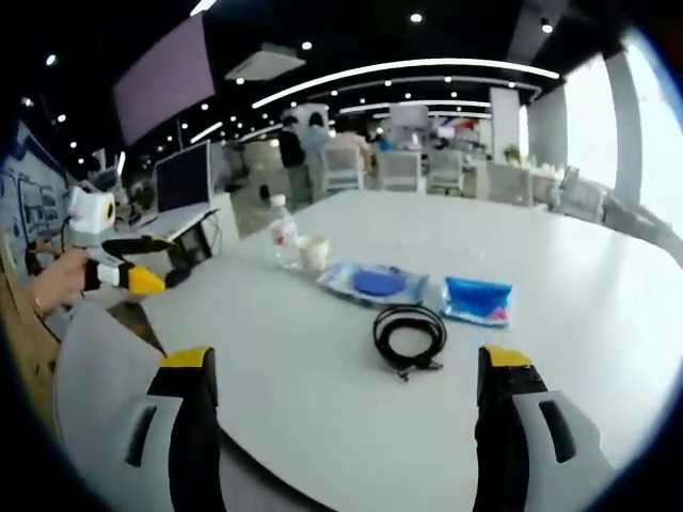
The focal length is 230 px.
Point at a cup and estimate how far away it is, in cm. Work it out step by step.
Location: (314, 248)
Edge pixels: (300, 254), (328, 254)
Size in pixels = 328 - 300 = 28 px
Actual size ~ 5.8 cm
Depth = focal length * actual size / size in pixels = 230 * 5.8 / 28 = 47.6 cm
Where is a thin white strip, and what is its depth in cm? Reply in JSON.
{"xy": [418, 63], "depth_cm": 272.4}
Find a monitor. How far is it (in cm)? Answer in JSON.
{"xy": [184, 173], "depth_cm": 64.8}
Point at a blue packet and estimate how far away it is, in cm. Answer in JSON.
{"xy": [480, 303], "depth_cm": 33.9}
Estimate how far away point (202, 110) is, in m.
3.59
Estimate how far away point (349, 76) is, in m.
3.91
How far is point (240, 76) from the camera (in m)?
2.41
